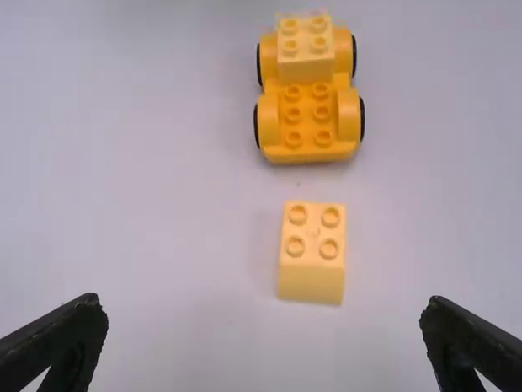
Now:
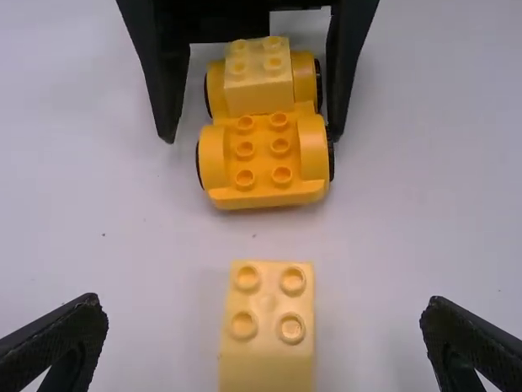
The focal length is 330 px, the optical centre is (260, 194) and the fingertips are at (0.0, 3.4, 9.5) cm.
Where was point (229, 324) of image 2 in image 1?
[285, 244]
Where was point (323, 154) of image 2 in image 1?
[357, 122]
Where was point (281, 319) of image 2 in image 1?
[322, 242]
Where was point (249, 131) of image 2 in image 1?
[296, 98]
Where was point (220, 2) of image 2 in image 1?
out of view
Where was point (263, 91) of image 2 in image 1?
[309, 66]
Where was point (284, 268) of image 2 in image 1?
[325, 207]
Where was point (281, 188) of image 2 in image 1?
[322, 147]
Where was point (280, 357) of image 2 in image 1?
[321, 267]
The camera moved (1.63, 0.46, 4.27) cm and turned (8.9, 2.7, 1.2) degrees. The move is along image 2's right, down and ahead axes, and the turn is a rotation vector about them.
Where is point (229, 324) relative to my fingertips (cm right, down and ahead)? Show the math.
Same point in image 1: (285, 244)
Lens distortion: small
With the camera's turn undone = (285, 244) rotated by (-8.9, -2.7, -1.2) degrees = (272, 298)
Disparity in x = 272 - 229 = 43 px
Pixels from centre = 272 - 260 = 12 px
Depth = (focal length * move right - pixels from centre * move ahead) / disparity = (330 * 1.63 - 12 * 4.27) / 43 = (537.9 - 51.24) / 43 = 486.66 / 43 = 11.3 cm
Right of the camera = (x - centre x) * depth / focal length = (229 - 260) * 11.3 / 330 = -1.1 cm
Down from the camera = (y - centre y) * depth / focal length = (324 - 194) * 11.3 / 330 = 4.5 cm
Offset = (right, down, depth) - fingertips = (-1.1, 4.5, 11.3) - (0.0, 3.4, 9.5) = (-1.1, 1.1, 1.8) cm
Is that point where the fingertips would close? maybe
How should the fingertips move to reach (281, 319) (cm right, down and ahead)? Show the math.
Same point in image 1: (322, 242)
Lens distortion: small
With the camera's turn undone = (322, 242) rotated by (-8.9, -2.7, -1.2) degrees = (309, 294)
Disparity in x = 309 - 281 = 28 px
Pixels from centre = 309 - 260 = 49 px
Depth = (focal length * move right - pixels from centre * move ahead) / disparity = (330 * 1.63 - 49 * 4.27) / 28 = (537.9 - 209.23) / 28 = 328.67 / 28 = 11.7 cm
Right of the camera = (x - centre x) * depth / focal length = (281 - 260) * 11.7 / 330 = 0.7 cm
Down from the camera = (y - centre y) * depth / focal length = (319 - 194) * 11.7 / 330 = 4.4 cm
Offset = (right, down, depth) - fingertips = (0.7, 4.4, 11.7) - (0.0, 3.4, 9.5) = (0.7, 1.0, 2.2) cm
Is that point where the fingertips would close? no
